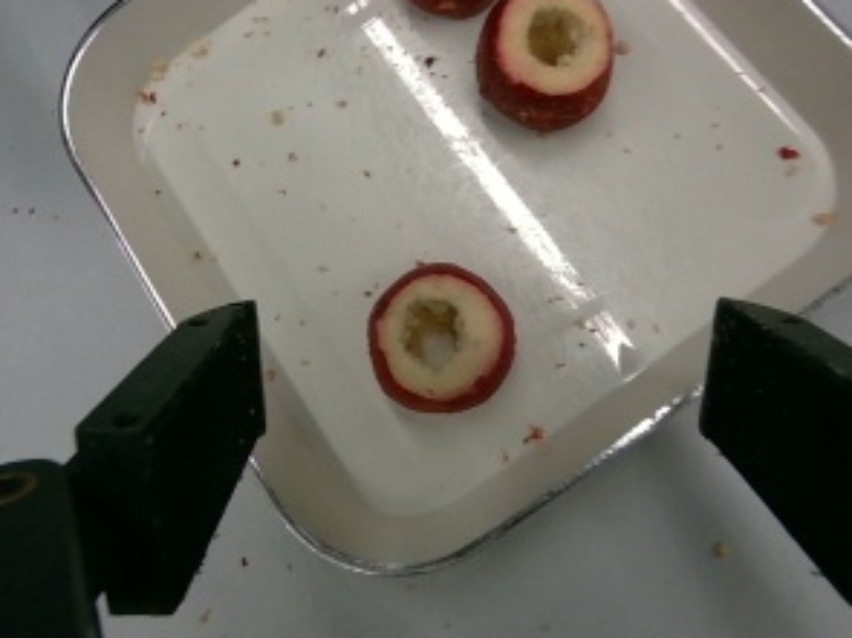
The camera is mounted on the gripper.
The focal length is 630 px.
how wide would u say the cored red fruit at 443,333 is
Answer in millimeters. I'd say 29 mm.
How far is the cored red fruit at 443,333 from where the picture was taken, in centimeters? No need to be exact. Maybe 13 cm.
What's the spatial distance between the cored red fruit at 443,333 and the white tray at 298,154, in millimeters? roughly 62 mm
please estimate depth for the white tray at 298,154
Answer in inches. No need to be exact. Somewhere near 6 in.
